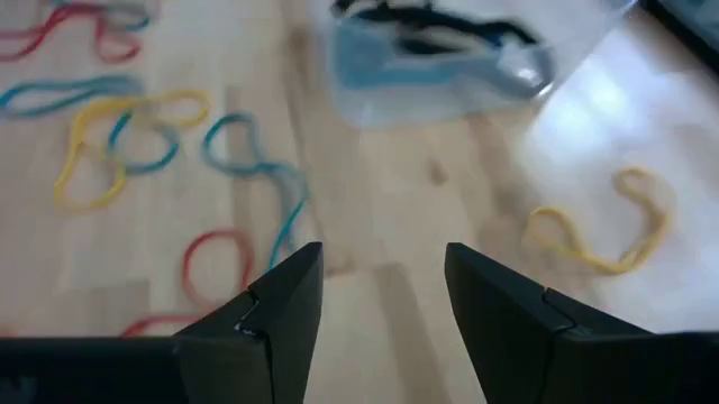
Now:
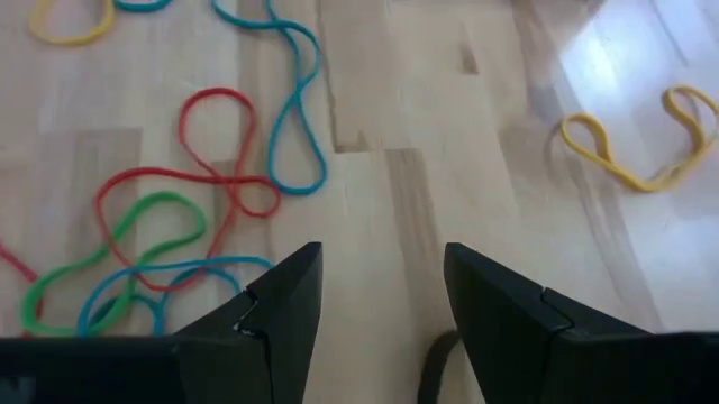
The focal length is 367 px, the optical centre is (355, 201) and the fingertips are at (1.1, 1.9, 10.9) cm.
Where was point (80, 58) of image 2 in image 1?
[96, 219]
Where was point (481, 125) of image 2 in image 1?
[456, 229]
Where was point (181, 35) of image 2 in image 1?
[183, 186]
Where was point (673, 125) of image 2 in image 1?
[629, 205]
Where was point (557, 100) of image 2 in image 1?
[522, 197]
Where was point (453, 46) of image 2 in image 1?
[423, 162]
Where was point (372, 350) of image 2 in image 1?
out of view
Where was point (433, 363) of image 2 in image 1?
out of view
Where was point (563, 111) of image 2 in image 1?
[530, 208]
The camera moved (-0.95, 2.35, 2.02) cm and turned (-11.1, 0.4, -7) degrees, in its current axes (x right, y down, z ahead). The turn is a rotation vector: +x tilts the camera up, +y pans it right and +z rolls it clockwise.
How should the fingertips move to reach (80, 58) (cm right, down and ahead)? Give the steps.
Match in image 1: (96, 219)
Lens distortion: small
With the camera's turn undone = (96, 219) rotated by (11.1, -0.4, 7) degrees = (92, 115)
Shift in y = 115 − 58 = 57 px
Pixels from centre = 115 − 201 = -86 px
Depth = (focal length × move down − pixels from centre × move ahead) / shift = (367 × 2.35 − (-86) × 2.02) / 57 = (862.45 − (-173.72)) / 57 = 1036.17 / 57 = 18.2 cm
Right of the camera ≈ -13.9 cm
Down from the camera ≈ -7.2 cm
Offset = (right, down, depth) − fingertips = (-13.9, -7.2, 18.2) − (1.1, 1.9, 10.9) = (-15.0, -9.1, 7.3) cm
Between the fingers? no
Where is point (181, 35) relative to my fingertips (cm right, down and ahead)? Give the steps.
Match in image 1: (183, 186)
Lens distortion: small
With the camera's turn undone = (183, 186) rotated by (11.1, -0.4, 7) degrees = (182, 91)
Shift in y = 91 − 35 = 56 px
Pixels from centre = 91 − 201 = -110 px
Depth = (focal length × move down − pixels from centre × move ahead) / shift = (367 × 2.35 − (-110) × 2.02) / 56 = (862.45 − (-222.2)) / 56 = 1084.65 / 56 = 19.4 cm
Right of the camera ≈ -9.3 cm
Down from the camera ≈ -8.9 cm
Offset = (right, down, depth) − fingertips = (-9.3, -8.9, 19.4) − (1.1, 1.9, 10.9) = (-10.4, -10.8, 8.5) cm
Between the fingers? no
